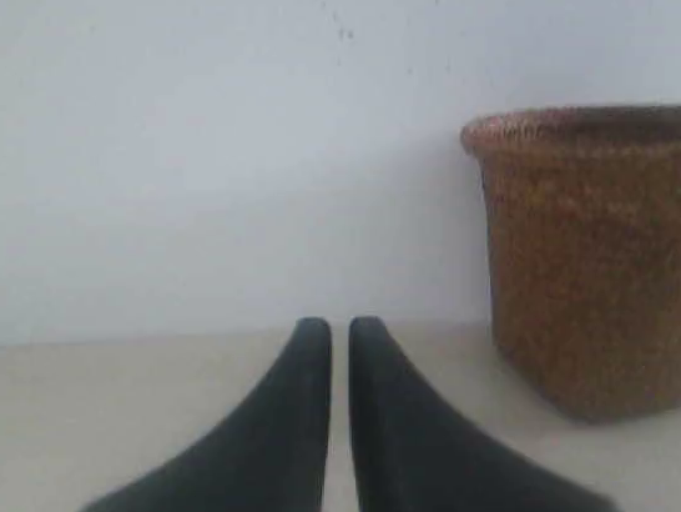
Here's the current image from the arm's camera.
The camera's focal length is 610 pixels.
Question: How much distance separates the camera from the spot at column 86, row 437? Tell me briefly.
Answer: It's roughly 0.530 metres from the lens.

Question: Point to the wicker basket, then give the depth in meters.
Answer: column 614, row 260, 0.473 metres

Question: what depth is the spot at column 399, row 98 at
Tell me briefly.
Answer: Roughly 0.629 metres from the viewpoint.

